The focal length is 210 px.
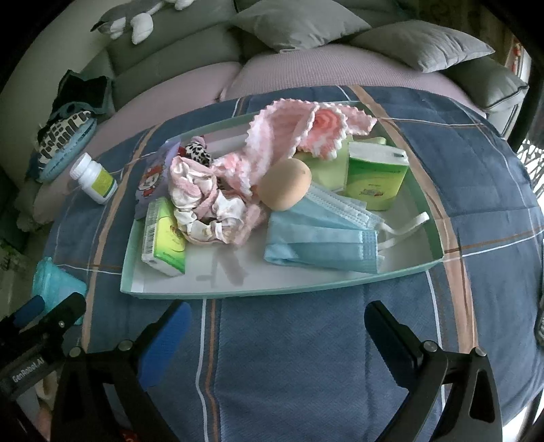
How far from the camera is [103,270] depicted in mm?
215

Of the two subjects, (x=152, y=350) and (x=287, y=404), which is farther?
(x=287, y=404)

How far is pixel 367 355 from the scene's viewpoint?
0.130 m

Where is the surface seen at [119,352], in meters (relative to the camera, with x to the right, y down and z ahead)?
(-0.059, 0.042, 0.054)

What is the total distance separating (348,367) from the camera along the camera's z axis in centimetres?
12.9

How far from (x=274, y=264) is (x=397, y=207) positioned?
0.129m

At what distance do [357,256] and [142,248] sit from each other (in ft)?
0.564

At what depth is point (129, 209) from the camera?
0.254 m

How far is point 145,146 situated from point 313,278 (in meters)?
0.397

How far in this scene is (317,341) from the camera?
0.144m

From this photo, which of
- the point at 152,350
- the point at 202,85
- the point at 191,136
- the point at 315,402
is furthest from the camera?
the point at 202,85

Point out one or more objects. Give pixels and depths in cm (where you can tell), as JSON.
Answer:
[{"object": "floral scrunchie", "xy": [201, 207], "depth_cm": 17.6}, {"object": "white pill bottle", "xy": [93, 181]}, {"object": "beige puff", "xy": [285, 185], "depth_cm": 16.3}, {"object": "shallow teal-rimmed tray", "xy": [237, 292], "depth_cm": 15.4}, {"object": "plush toy", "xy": [135, 17]}, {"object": "pink knitted cloth", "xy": [292, 125], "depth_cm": 20.5}]

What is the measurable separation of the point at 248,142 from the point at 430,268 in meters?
0.211

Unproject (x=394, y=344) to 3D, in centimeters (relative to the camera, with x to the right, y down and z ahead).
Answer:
(4.9, 4.3, 6.9)

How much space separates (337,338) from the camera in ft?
0.465

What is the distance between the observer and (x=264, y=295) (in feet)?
0.552

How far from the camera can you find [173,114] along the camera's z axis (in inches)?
16.49

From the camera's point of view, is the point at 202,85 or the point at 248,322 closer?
the point at 248,322
